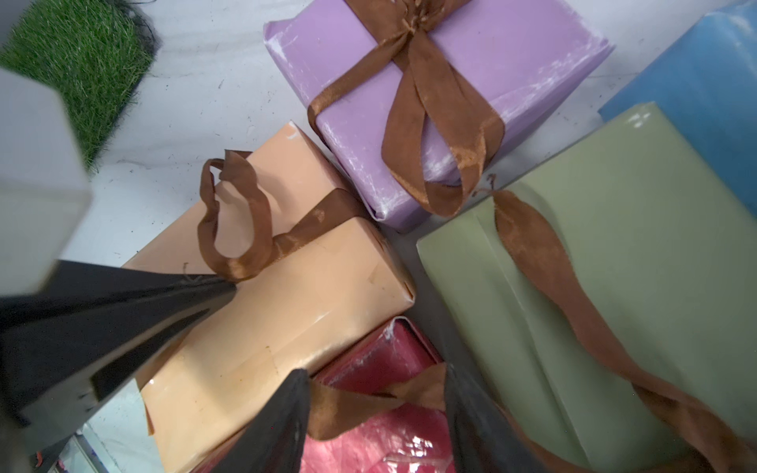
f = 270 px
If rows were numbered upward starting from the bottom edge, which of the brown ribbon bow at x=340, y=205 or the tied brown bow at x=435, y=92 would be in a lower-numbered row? the brown ribbon bow
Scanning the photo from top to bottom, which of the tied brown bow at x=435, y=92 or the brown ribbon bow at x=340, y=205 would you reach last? the brown ribbon bow
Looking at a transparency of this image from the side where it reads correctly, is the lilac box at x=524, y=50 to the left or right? right
